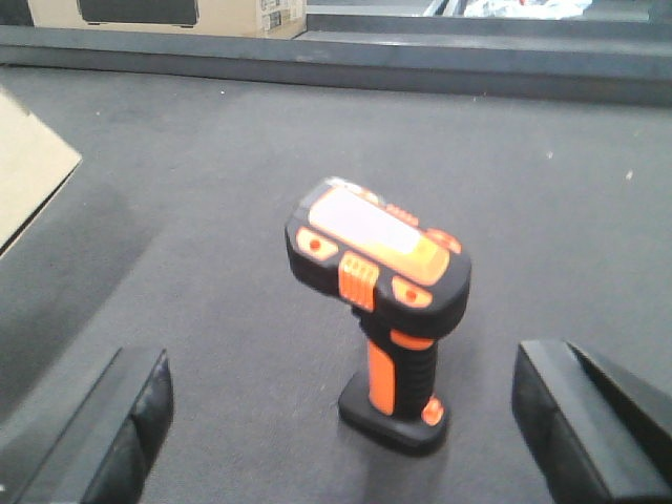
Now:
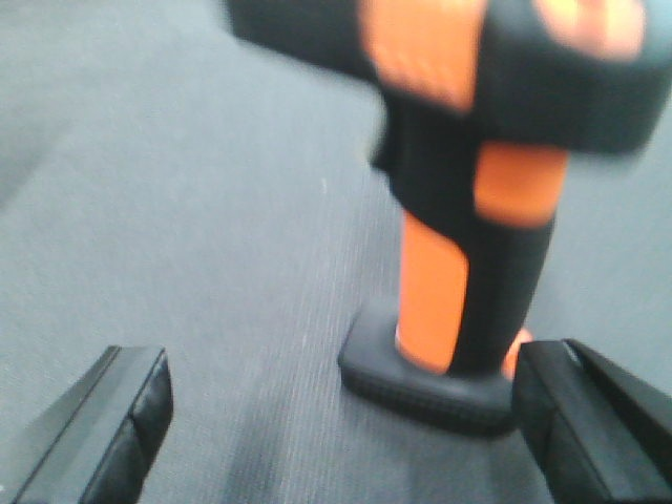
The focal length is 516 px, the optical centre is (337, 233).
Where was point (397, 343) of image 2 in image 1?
[369, 397]
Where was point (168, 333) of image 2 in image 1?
[246, 373]
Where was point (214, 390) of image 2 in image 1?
[268, 409]
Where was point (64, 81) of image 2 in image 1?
[193, 188]
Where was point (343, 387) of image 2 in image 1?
[340, 417]
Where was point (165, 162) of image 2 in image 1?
[253, 257]
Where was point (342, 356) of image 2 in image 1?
[340, 400]
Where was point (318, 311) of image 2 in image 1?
[334, 369]
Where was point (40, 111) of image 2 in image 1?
[177, 212]
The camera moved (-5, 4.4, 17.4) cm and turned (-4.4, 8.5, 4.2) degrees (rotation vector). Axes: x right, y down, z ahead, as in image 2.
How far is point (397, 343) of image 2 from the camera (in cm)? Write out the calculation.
Same point in image 1: (369, 397)
Lens distortion: small
Corrected for the turn = (369, 397) rotated by (4.4, -8.5, -4.2) degrees = (303, 354)
Shift in x = 303 - 397 = -94 px
Pixels from centre = 303 - 337 = -34 px
Depth = (focal length × move right - pixels from centre × move ahead) / shift = (516 × (-5) - (-34) × 17.4) / (-94) = (-2580 - (-591.6)) / (-94) = -1988.4 / (-94) = 21.2 cm
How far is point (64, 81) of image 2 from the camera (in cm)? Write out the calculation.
Same point in image 1: (193, 188)
Lens distortion: small
Corrected for the turn = (193, 188) rotated by (4.4, -8.5, -4.2) degrees = (100, 158)
Shift in y = 158 - 81 = 77 px
Pixels from centre = 158 - 233 = -75 px
Depth = (focal length × move down - pixels from centre × move ahead) / shift = (516 × 4.4 - (-75) × 17.4) / 77 = (2270.4 - (-1305)) / 77 = 3575.4 / 77 = 46.4 cm
